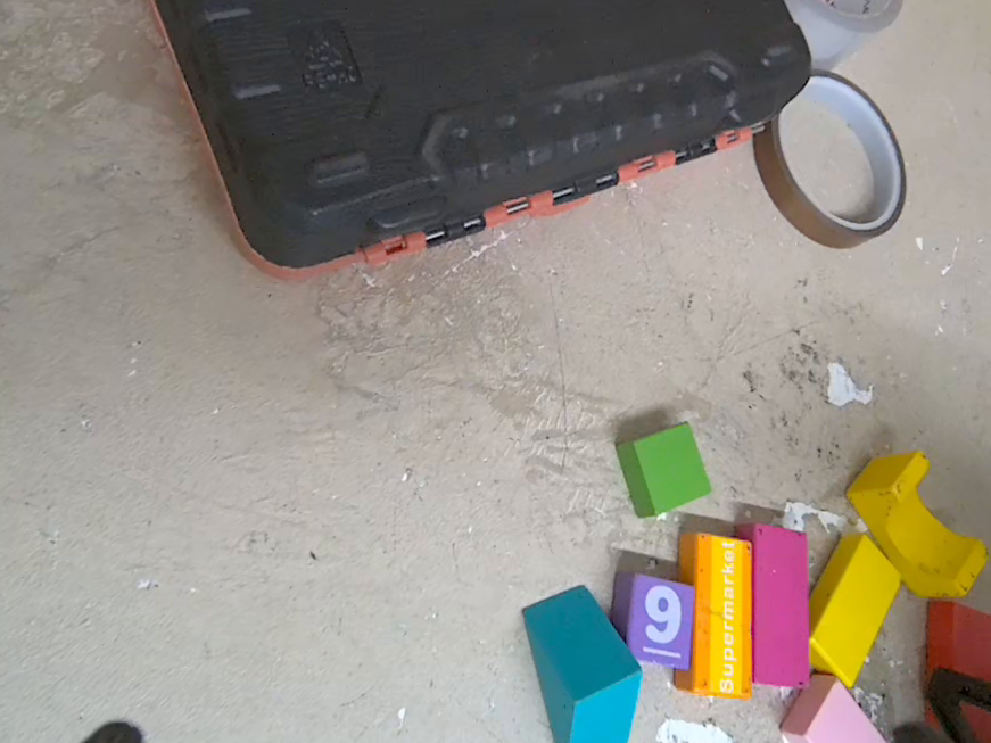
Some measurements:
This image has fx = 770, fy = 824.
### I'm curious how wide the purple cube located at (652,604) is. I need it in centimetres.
3.3 centimetres or so.

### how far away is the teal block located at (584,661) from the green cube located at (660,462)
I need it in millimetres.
It comes to 81 millimetres.

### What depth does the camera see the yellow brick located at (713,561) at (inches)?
12.5 inches from the camera.

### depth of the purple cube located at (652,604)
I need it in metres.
Close to 0.302 metres.

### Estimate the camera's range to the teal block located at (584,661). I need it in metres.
Maybe 0.280 metres.

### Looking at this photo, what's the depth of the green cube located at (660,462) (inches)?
The camera is 12.6 inches from the green cube located at (660,462).

